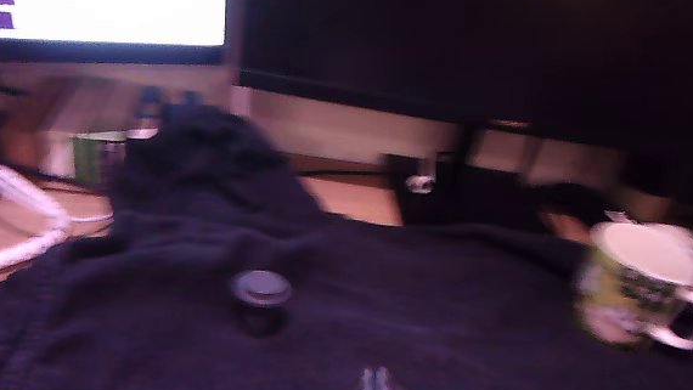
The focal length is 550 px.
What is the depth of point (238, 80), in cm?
49.2
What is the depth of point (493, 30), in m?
0.490
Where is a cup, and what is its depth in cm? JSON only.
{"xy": [637, 276], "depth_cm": 41.7}
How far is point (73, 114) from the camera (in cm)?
50.1
